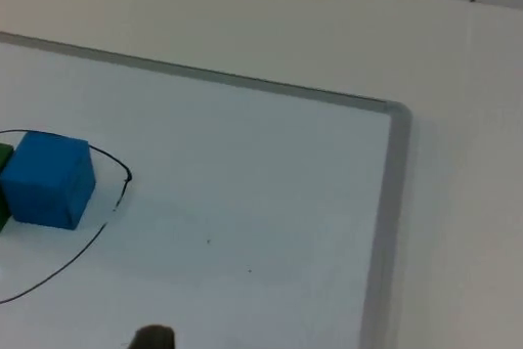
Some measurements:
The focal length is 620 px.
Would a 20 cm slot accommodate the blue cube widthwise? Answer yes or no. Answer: yes
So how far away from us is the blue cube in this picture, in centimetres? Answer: 44.0 cm
